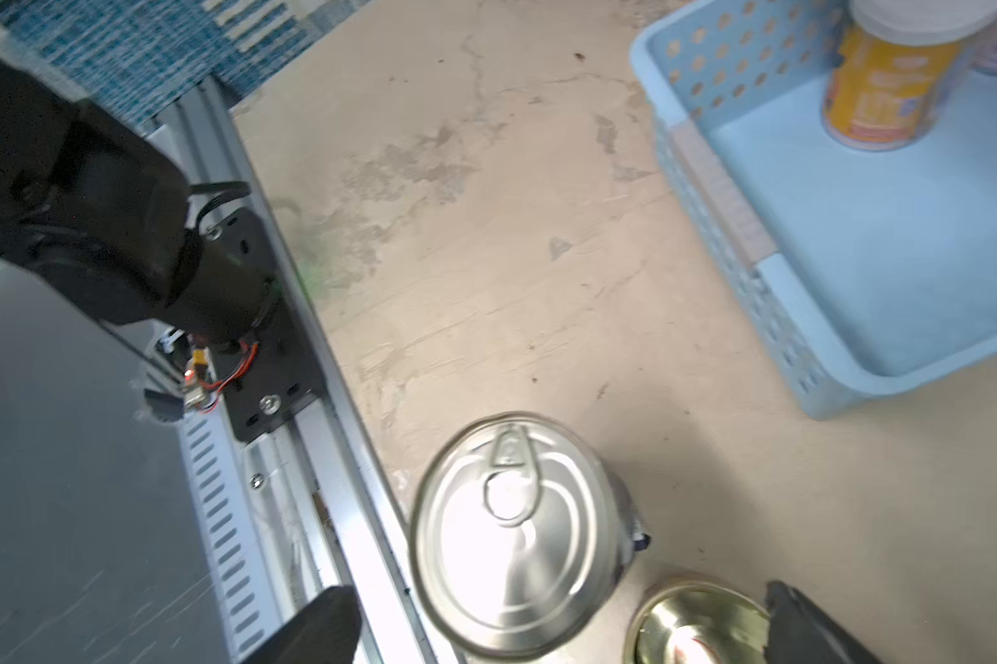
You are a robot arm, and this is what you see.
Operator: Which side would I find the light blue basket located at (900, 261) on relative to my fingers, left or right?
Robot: From what I can see, right.
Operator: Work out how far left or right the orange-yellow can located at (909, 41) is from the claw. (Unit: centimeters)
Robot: 17.0 cm right, approximately.
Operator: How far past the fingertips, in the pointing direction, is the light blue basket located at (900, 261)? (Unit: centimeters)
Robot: About 18.7 cm along the axis.
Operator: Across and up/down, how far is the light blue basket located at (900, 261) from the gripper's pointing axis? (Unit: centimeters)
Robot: It's 19.5 cm right and 3.1 cm up in the gripper's frame.
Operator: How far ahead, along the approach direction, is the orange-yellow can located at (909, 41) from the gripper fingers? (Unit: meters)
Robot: 0.195 m or so.
